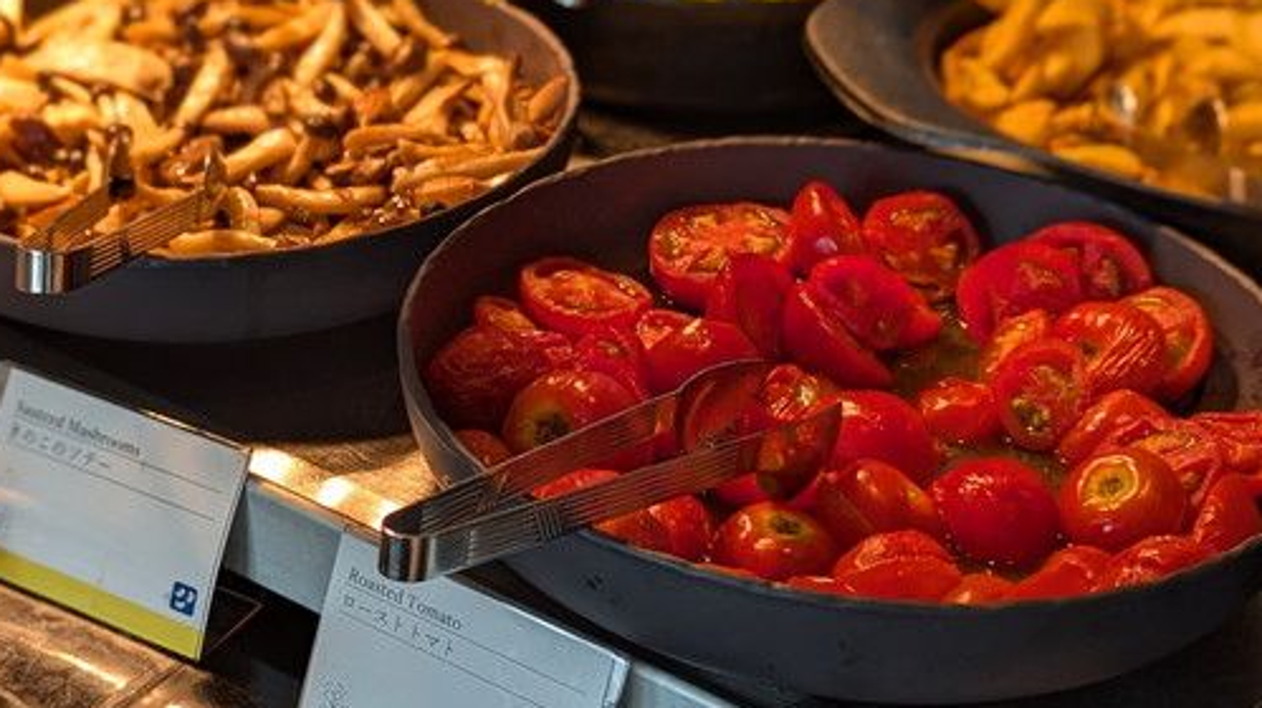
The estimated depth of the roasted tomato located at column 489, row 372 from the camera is 95.4 cm.
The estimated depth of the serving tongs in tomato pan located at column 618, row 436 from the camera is 88.8 cm.
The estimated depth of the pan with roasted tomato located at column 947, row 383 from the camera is 97.6 cm.
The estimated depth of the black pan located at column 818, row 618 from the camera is 83.1 cm.
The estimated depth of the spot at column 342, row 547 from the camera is 94.4 cm.
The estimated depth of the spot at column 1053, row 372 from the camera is 96.6 cm.
